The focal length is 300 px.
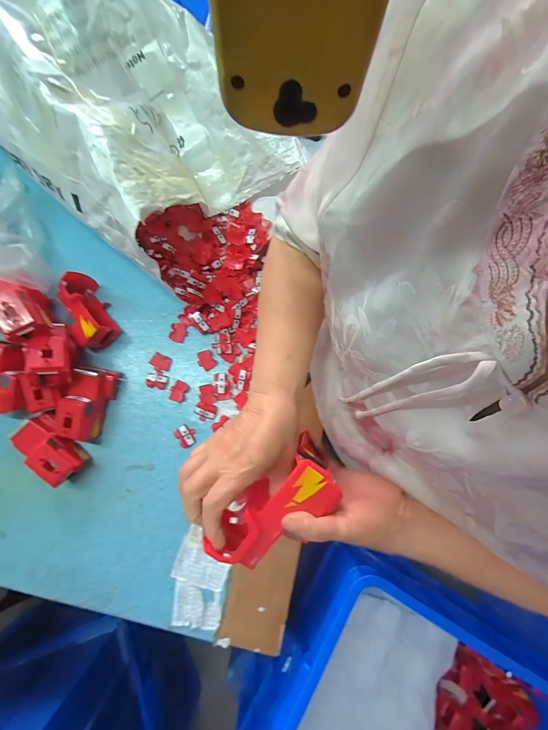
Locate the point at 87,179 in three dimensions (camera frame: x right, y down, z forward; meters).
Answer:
(-0.262, -0.260, 0.415)

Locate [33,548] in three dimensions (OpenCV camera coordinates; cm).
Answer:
(-39.7, 30.3, 48.8)

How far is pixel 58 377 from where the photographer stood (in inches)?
18.50

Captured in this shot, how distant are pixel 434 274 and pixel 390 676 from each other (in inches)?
29.32

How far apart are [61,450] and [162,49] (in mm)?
646

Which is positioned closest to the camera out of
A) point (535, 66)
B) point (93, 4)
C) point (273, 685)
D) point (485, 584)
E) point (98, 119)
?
point (535, 66)

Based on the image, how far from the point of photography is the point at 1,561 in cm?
48.3

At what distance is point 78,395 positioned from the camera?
0.49 meters

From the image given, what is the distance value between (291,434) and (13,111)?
1.961 ft

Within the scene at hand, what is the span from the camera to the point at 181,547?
0.49 m

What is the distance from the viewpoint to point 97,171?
377 millimetres

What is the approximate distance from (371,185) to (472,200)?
0.214ft

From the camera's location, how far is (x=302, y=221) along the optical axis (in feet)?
0.89

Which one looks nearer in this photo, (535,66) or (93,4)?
(535,66)

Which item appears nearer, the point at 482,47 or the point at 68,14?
the point at 482,47

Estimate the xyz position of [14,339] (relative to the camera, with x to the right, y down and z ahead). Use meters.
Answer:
(-0.387, -0.038, 0.439)

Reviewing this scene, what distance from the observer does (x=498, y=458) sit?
0.537ft

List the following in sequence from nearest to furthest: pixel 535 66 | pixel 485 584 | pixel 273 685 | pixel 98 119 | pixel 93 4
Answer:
pixel 535 66 < pixel 485 584 < pixel 98 119 < pixel 93 4 < pixel 273 685

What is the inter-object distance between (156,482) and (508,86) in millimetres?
593

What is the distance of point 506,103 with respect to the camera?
13.2cm

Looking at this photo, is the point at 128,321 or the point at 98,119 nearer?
the point at 98,119

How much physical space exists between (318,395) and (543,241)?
28.1 cm

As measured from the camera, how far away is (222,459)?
27.1cm
